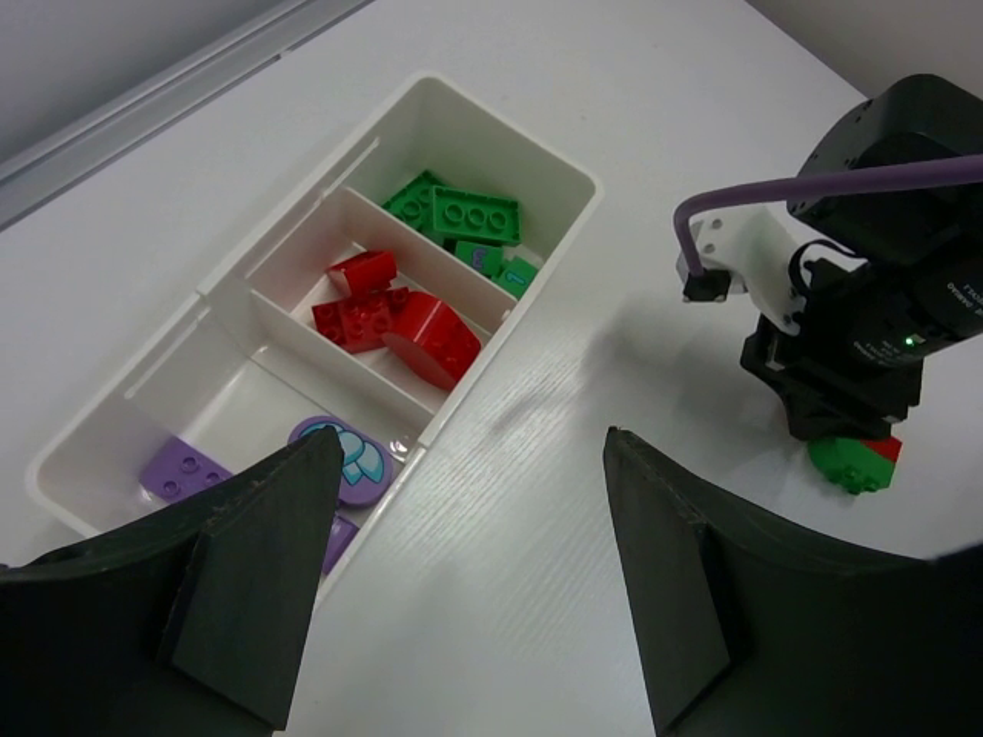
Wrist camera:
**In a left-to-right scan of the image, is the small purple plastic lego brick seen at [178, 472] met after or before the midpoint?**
before

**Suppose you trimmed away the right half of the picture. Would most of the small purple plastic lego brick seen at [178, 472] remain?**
yes

